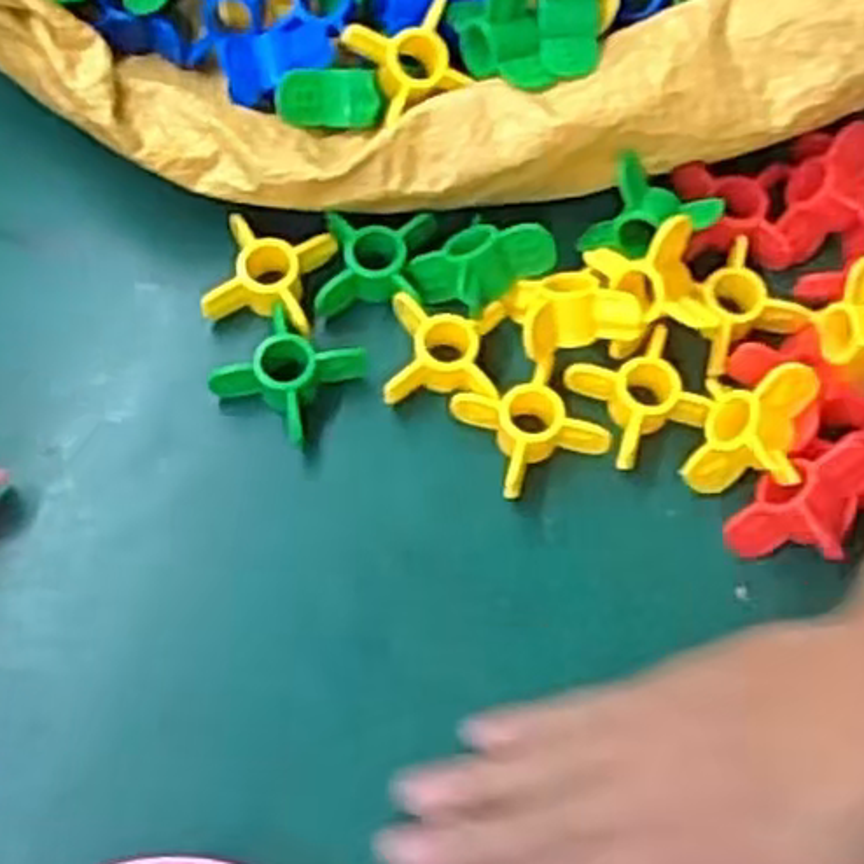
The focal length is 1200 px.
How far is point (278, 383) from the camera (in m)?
0.44
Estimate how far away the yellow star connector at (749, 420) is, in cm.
43.4
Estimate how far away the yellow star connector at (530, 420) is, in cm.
44.5
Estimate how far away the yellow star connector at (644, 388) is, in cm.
45.0
